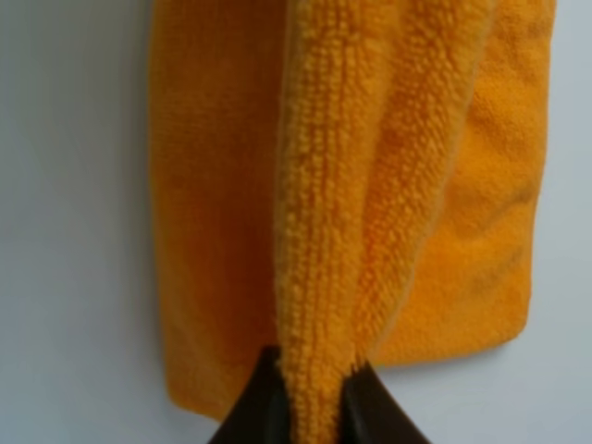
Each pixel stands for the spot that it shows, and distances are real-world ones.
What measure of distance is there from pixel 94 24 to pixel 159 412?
5.36 inches

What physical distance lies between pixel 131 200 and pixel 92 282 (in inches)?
1.20

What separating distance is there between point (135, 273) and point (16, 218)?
4.1cm

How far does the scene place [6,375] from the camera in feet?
0.61

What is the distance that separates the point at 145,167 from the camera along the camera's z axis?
186mm

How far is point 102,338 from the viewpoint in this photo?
7.69 inches

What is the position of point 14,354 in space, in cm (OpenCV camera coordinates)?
(-9.2, 4.3, 18.6)

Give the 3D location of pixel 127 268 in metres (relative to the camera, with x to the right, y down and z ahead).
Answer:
(-0.058, 0.015, 0.193)

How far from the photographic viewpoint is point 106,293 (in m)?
0.19

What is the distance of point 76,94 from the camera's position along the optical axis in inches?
6.80

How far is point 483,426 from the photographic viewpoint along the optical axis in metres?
0.28

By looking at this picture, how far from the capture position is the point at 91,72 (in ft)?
0.57

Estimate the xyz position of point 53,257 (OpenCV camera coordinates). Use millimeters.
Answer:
(-79, 11, 182)

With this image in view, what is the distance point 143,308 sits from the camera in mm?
198

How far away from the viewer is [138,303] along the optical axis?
0.20m

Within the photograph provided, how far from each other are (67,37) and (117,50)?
0.047 feet

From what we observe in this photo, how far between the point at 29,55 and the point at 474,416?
0.794ft
